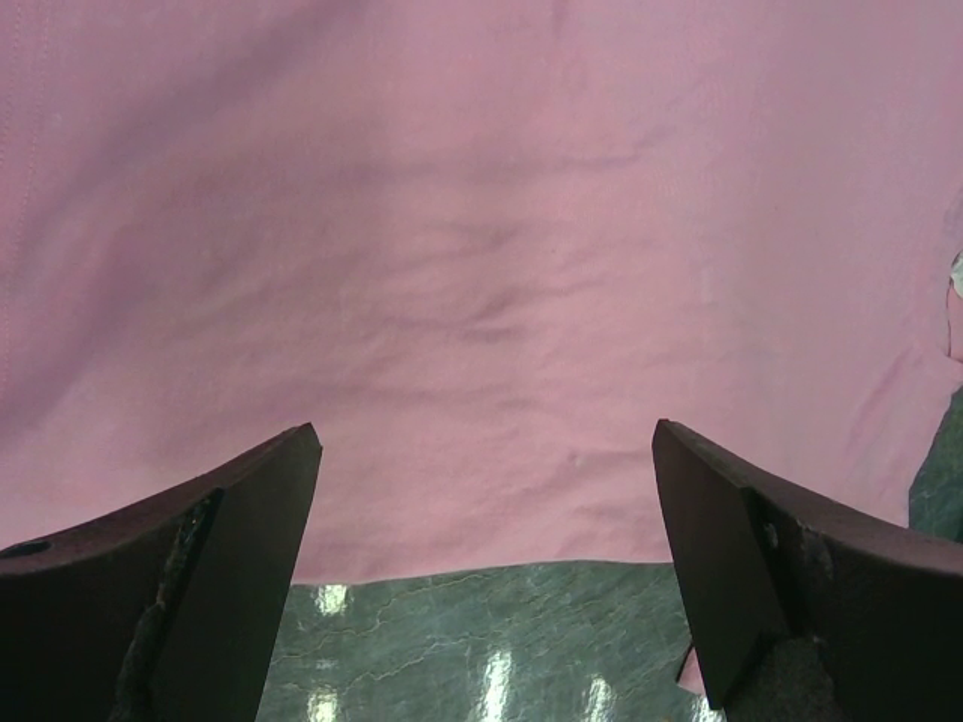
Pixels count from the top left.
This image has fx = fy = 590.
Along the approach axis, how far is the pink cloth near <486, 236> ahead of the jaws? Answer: about 115 mm
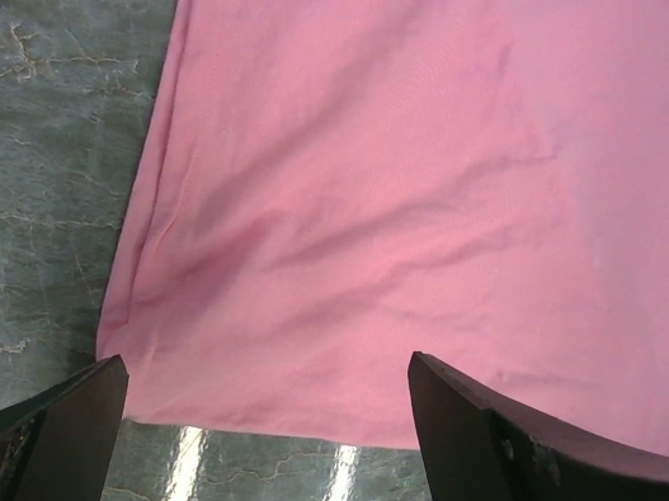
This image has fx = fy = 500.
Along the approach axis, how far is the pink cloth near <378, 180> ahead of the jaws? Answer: about 147 mm
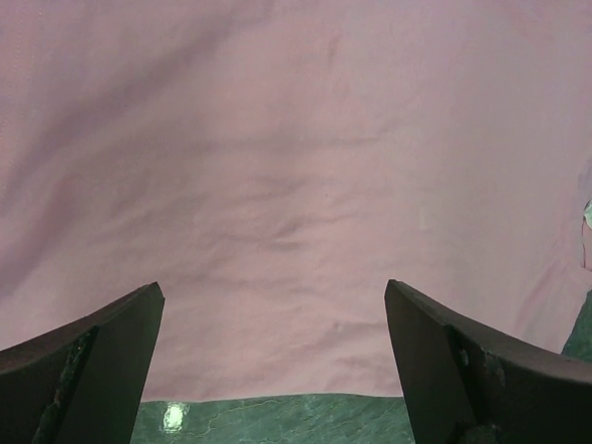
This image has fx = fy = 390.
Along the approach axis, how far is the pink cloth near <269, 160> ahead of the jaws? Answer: about 123 mm
